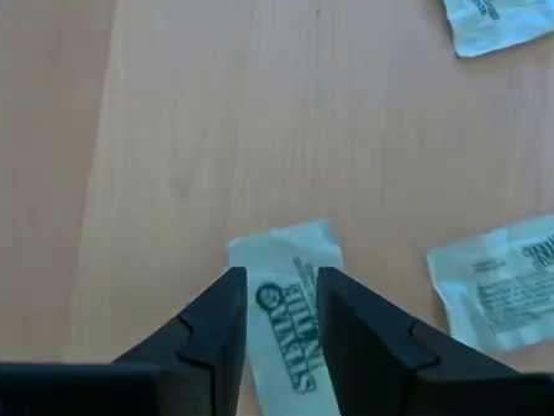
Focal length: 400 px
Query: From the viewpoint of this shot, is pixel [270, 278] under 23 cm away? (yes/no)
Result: Yes
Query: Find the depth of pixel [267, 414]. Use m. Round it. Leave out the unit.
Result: 0.12
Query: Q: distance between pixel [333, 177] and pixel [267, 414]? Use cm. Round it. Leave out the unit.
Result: 7
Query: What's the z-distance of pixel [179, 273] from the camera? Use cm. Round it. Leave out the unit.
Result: 12
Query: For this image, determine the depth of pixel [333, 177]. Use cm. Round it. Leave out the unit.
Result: 13
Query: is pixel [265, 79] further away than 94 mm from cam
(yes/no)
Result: Yes
